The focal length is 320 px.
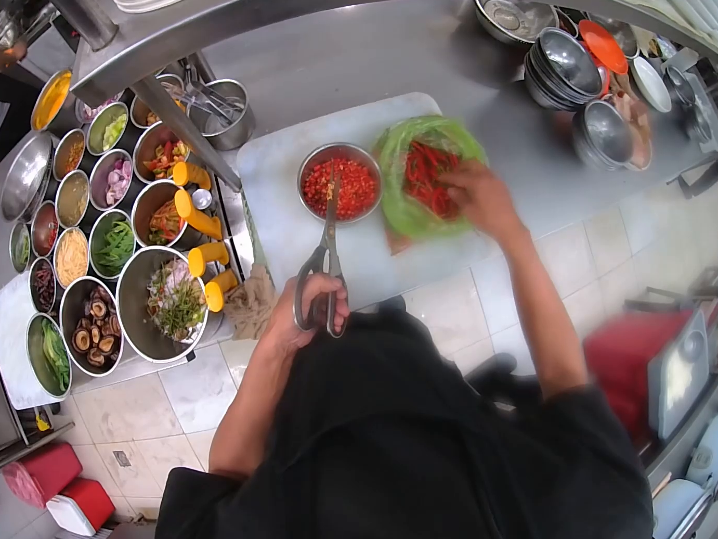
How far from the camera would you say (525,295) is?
0.371 metres

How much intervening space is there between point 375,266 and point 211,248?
27.2cm

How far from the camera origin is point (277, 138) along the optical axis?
0.526m

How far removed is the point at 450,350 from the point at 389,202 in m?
1.129

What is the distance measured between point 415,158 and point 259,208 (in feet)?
0.911

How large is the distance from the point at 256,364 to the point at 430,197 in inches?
13.86

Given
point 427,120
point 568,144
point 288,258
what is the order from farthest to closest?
1. point 568,144
2. point 288,258
3. point 427,120

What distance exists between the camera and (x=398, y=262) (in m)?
0.526

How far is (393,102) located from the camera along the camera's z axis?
1.853 ft

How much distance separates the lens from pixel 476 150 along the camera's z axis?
18.37 inches

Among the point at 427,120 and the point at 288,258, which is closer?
the point at 427,120

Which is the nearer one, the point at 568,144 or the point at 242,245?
the point at 242,245

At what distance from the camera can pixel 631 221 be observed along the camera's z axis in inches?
57.62

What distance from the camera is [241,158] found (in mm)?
524

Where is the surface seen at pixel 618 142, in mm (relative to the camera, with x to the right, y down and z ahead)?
(609, -292, 517)

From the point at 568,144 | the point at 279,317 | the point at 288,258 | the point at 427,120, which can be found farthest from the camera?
the point at 568,144

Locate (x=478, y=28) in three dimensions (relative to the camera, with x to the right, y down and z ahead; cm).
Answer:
(34.4, -68.4, 66.9)

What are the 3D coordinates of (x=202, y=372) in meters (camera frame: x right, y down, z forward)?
(-0.743, 0.493, 1.335)

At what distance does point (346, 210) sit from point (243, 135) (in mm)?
262

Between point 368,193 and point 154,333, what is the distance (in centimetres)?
46.2

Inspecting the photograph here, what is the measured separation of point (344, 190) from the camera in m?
0.489

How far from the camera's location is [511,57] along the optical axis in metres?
0.664
